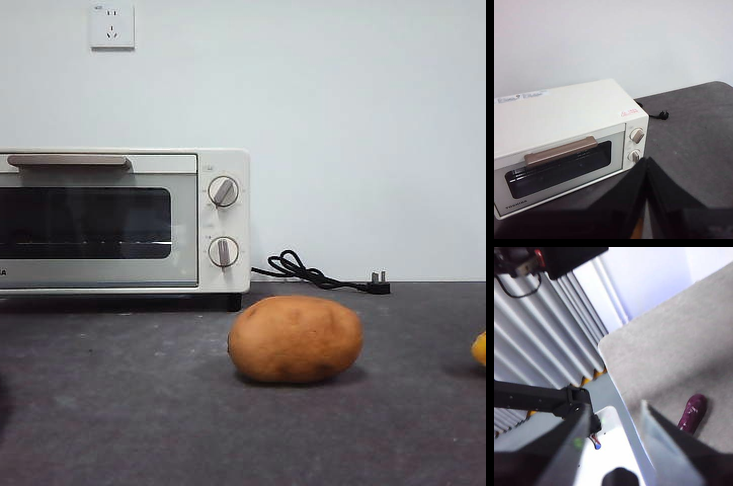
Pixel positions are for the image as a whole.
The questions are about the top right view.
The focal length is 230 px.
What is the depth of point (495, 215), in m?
0.478
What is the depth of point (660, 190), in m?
0.091
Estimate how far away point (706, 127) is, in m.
0.880
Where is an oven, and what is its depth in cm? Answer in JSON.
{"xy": [556, 143], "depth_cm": 45.6}
